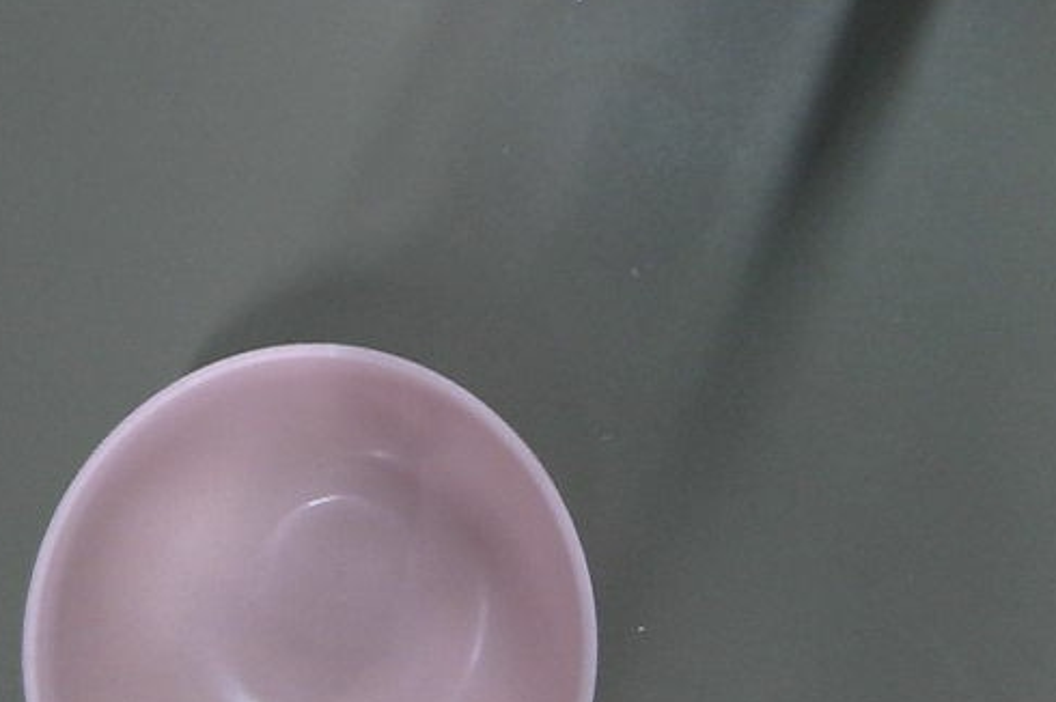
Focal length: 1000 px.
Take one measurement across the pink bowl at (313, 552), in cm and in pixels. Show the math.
True size ≈ 12.8 cm
Edge pixels: (42, 545), (578, 545)
Size in the image = 578 - 42 = 536 px
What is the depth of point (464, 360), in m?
0.30
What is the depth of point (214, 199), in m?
0.31
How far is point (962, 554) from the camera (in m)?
0.28
